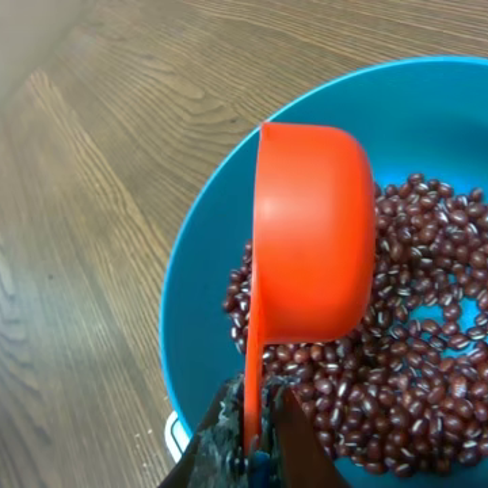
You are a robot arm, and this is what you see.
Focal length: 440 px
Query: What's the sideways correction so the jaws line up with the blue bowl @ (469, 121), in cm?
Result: Right by 8.1 centimeters.
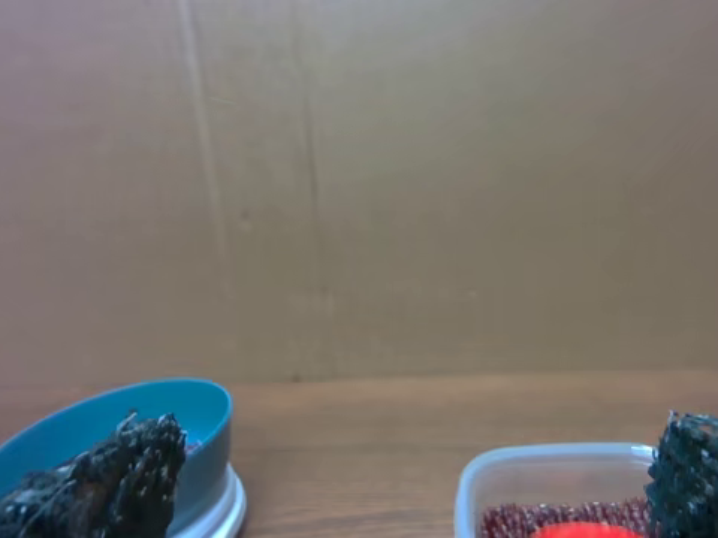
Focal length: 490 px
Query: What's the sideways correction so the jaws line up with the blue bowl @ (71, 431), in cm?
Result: Left by 30.4 centimeters.
